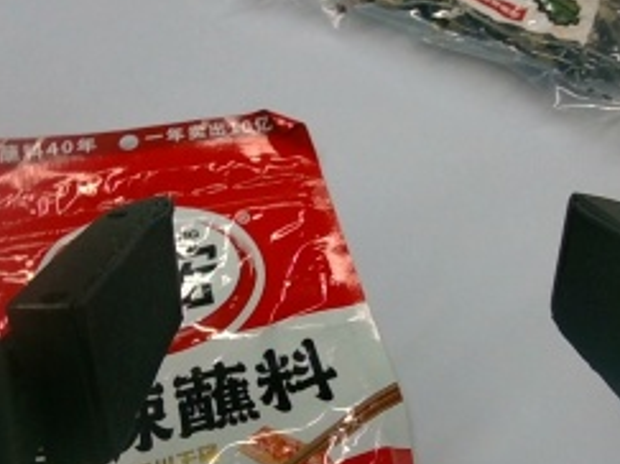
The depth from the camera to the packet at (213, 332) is 20.3cm.
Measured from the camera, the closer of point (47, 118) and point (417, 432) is point (417, 432).
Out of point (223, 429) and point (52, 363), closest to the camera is point (52, 363).
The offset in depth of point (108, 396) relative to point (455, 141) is -18.8cm.
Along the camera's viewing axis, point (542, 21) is 29.3cm out.
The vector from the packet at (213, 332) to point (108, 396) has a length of 12.7cm.
